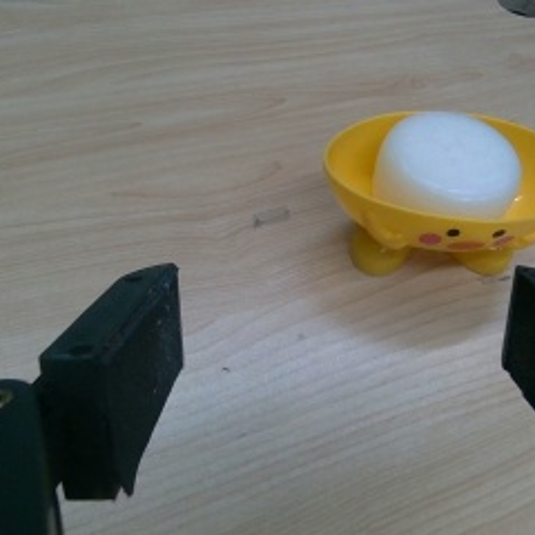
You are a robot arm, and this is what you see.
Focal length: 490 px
the yellow bowl at [395, 228] to the white ball at [449, 161] straight line ... 4 centimeters.
width across the white ball at [449, 161] ... 6 centimeters.
lens-to-white ball at [449, 161] distance ... 21 centimeters.
the yellow bowl at [395, 228] depth from viewpoint ... 21 centimeters.
